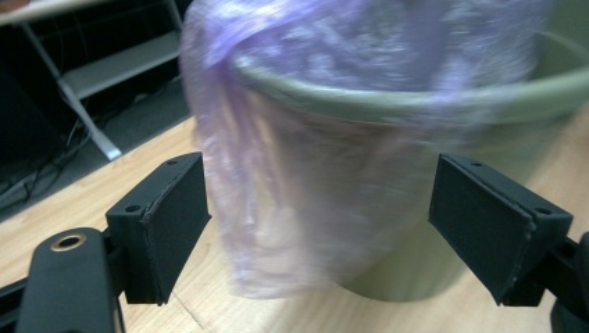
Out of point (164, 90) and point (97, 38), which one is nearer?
point (97, 38)

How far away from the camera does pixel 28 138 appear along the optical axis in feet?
4.607

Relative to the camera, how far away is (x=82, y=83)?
1635 mm

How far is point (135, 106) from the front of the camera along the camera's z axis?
6.606 ft

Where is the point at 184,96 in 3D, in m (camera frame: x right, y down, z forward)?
(-0.747, -0.475, 2.035)

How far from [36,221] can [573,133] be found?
26.45 inches

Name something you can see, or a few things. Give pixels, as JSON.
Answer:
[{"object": "purple bag", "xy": [306, 201]}]

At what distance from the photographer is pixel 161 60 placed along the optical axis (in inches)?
74.94

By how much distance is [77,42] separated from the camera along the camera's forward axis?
5.434 feet

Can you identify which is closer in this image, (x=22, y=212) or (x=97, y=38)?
(x=22, y=212)

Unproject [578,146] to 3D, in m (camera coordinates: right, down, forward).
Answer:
(0.334, -0.024, 0.352)

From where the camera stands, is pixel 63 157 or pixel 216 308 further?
pixel 63 157

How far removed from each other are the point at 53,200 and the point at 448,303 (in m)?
0.475

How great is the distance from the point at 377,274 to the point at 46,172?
1.902 metres

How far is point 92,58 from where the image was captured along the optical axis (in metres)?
1.738

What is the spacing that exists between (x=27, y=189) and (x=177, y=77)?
1.162 meters

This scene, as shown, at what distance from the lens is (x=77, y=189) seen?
1.343 ft

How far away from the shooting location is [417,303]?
0.242 m
